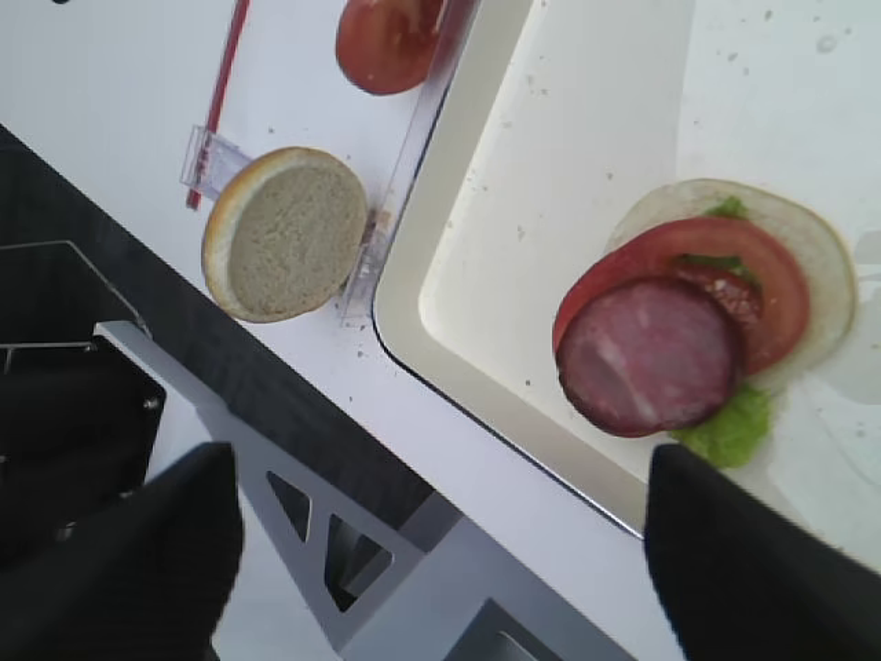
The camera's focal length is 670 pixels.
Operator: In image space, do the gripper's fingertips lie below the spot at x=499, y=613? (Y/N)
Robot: N
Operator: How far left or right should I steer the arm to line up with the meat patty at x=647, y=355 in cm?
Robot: 6.9 right
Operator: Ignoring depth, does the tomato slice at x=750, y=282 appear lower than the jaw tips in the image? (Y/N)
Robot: N
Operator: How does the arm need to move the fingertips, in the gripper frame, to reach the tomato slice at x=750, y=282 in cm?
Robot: 10.2 right, 0.1 up, 11.1 forward
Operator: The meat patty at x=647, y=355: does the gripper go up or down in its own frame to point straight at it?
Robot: down
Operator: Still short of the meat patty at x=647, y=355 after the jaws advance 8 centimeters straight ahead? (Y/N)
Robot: Y
